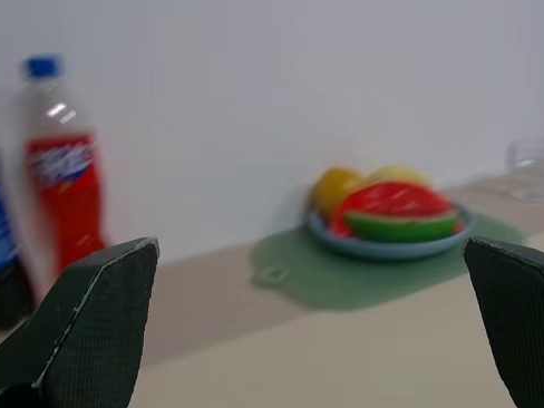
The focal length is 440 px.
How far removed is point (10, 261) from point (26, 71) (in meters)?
0.178

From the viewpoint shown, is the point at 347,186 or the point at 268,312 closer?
the point at 268,312

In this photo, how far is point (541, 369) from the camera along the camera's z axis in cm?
7.3

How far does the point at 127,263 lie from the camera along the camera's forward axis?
3.33 inches

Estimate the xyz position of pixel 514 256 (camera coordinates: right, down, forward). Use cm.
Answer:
(4.5, 1.0, 8.1)

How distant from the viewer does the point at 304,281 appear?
0.464 meters

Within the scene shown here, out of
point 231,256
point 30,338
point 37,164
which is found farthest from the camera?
point 231,256

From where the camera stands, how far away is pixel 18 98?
0.417 meters

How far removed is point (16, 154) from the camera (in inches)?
16.80

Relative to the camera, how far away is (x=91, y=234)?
44.7 centimetres

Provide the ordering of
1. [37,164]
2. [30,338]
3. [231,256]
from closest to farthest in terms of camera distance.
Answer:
1. [30,338]
2. [37,164]
3. [231,256]

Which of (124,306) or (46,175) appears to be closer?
(124,306)

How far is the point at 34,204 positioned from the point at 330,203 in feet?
1.086

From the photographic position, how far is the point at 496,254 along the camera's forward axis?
87 mm

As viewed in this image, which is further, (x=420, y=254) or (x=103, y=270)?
(x=420, y=254)

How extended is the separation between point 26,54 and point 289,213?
34.7 cm

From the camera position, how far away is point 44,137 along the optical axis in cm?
41.2

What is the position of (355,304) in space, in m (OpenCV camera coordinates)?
(0.078, 0.096, 0.414)

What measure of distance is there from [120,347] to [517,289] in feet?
0.238

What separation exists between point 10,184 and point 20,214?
0.033 meters

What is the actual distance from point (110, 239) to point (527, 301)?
0.475 m

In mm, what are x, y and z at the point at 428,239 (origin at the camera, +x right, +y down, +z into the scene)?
(166, 38, 466)

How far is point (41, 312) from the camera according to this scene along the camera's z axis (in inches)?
2.59
